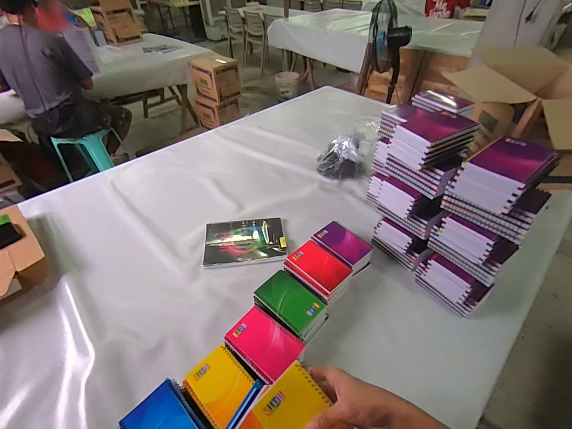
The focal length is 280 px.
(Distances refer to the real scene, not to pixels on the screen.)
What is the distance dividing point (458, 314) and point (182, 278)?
63.2 cm

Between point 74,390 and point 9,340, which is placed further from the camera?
point 9,340

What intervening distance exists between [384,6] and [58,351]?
93.22 inches

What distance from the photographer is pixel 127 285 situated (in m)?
0.676

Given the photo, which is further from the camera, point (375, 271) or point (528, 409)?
point (528, 409)

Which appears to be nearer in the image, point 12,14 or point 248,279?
point 248,279

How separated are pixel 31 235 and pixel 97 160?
1.262 m

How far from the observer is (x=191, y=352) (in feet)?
1.851

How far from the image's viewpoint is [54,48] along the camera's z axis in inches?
55.88

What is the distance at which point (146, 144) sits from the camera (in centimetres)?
246.9

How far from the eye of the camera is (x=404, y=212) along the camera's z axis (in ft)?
1.925

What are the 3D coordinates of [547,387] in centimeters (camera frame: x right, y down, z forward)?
(117.1, 77.4, 125.4)

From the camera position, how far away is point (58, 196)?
3.061 feet

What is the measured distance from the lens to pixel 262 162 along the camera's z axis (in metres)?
1.075

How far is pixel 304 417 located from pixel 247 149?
948 mm

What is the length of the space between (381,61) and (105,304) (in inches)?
84.81

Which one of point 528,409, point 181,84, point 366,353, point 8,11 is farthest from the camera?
point 181,84

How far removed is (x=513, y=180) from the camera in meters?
0.397

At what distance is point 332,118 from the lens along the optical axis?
138.2 cm

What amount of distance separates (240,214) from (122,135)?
155.6cm

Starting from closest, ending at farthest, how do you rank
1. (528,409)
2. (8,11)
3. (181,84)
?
(528,409), (8,11), (181,84)

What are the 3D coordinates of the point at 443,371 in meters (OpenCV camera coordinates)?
(0.295, 0.294, 0.524)

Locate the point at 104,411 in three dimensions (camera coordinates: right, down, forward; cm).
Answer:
(-31.6, 34.2, 48.9)
